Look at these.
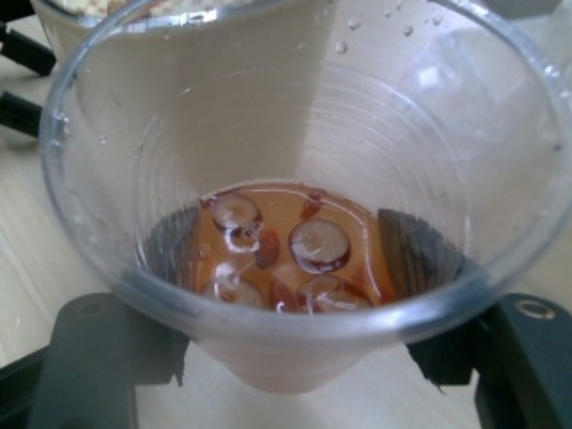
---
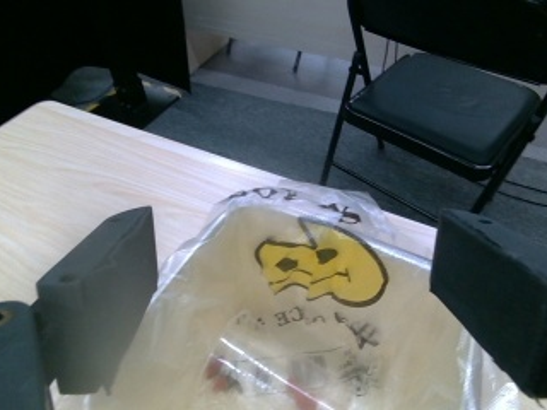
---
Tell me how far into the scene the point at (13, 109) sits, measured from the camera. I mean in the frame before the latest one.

Approximately 24.7 cm.

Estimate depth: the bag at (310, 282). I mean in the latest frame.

Approximately 25.6 cm.

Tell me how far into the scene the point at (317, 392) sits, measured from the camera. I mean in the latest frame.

Approximately 30.2 cm.

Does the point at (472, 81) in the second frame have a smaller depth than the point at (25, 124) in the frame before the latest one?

No.

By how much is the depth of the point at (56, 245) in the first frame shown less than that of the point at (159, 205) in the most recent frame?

22.9 cm.

